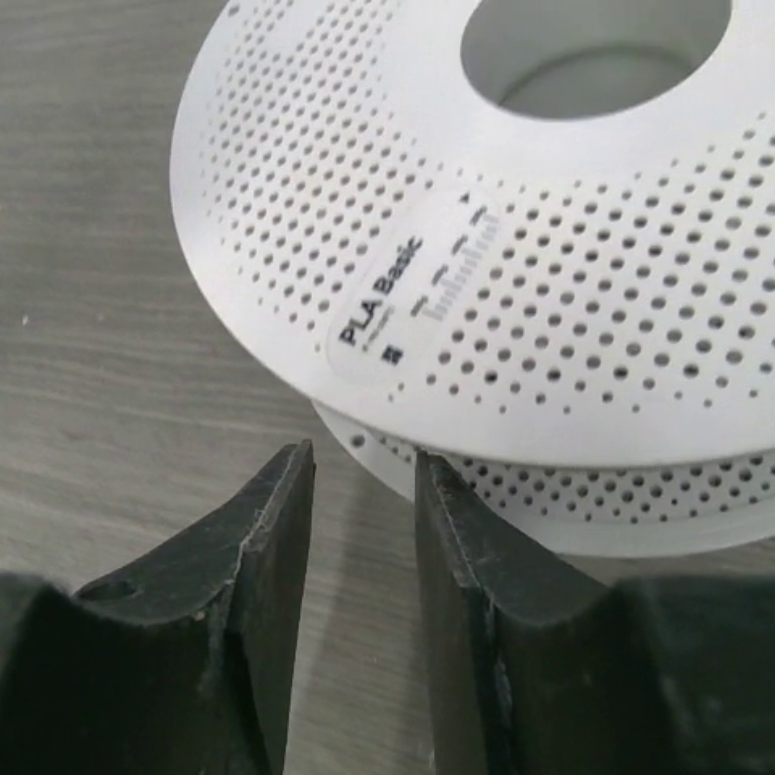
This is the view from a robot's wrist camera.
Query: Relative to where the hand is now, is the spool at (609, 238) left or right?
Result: right
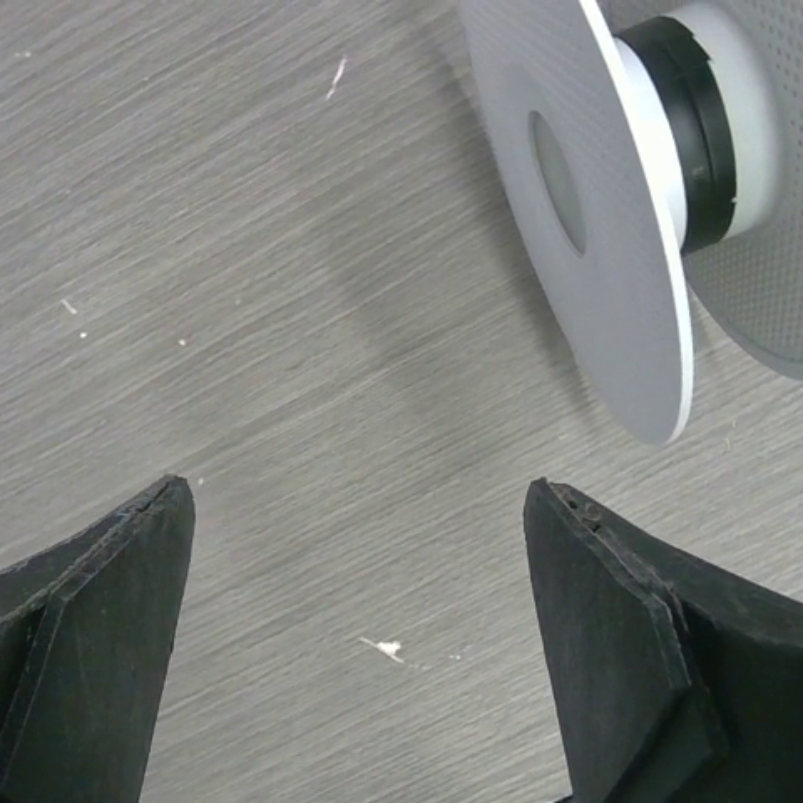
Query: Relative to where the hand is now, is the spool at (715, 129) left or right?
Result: right
